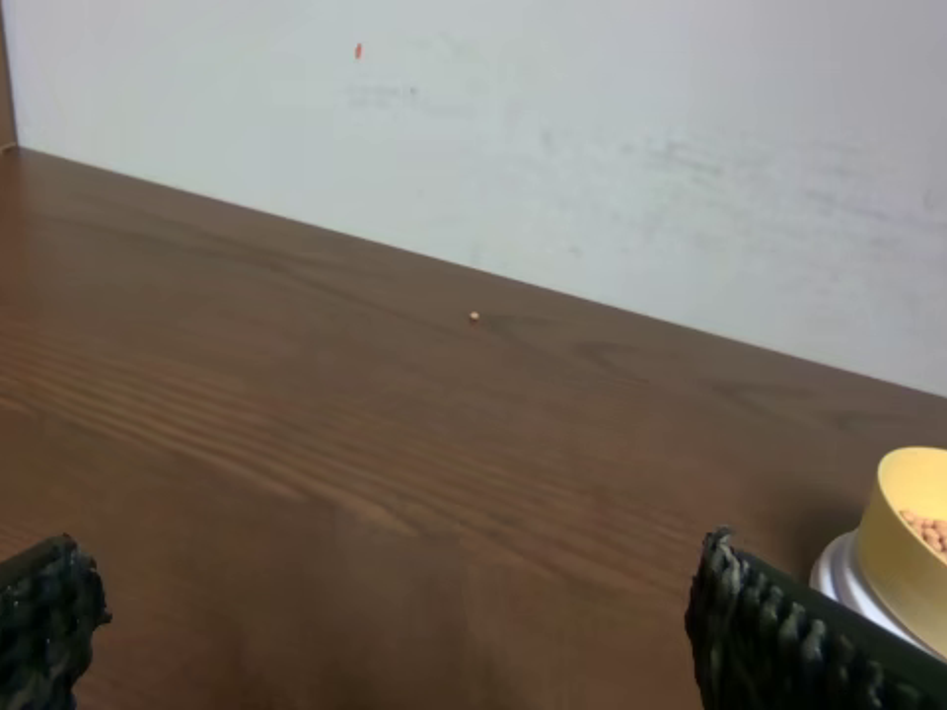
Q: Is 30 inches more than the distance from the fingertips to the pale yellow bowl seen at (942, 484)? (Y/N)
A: Y
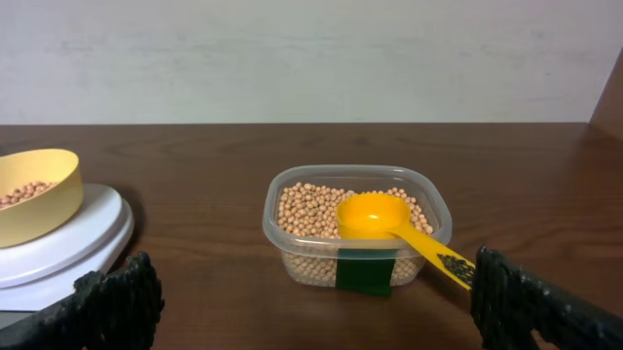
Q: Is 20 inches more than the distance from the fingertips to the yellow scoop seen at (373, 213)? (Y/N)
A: Y
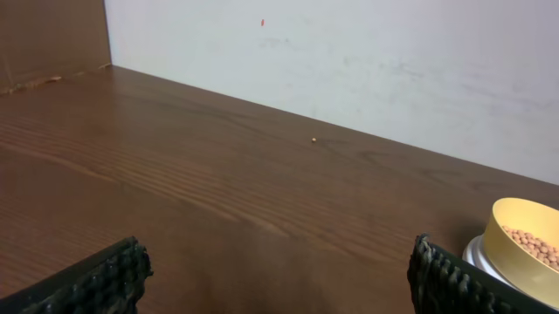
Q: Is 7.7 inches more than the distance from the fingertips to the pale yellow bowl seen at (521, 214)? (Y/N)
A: N
